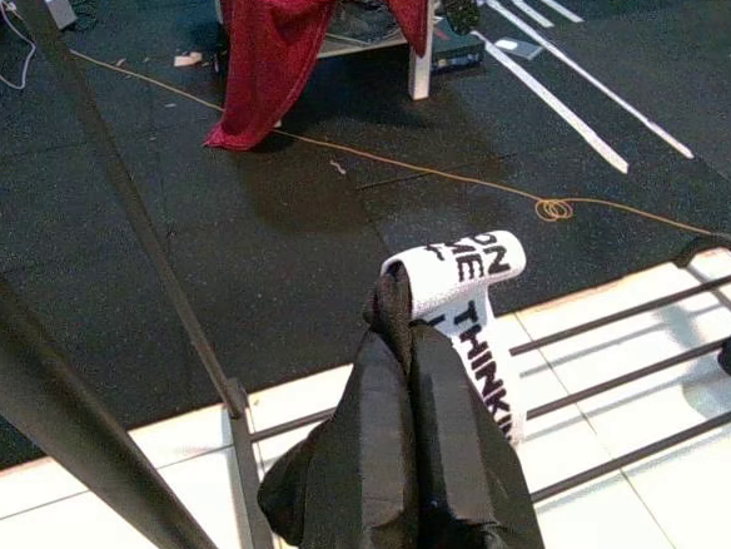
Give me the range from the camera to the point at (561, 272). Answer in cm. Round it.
Estimated at 106 centimetres.
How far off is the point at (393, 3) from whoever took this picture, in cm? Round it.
It's 108 centimetres away.
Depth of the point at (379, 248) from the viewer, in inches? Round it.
Its depth is about 43 inches.
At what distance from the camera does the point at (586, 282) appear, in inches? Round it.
Estimated at 41 inches.
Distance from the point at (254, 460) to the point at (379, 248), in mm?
It comes to 530 millimetres.
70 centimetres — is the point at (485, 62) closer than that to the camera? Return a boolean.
False
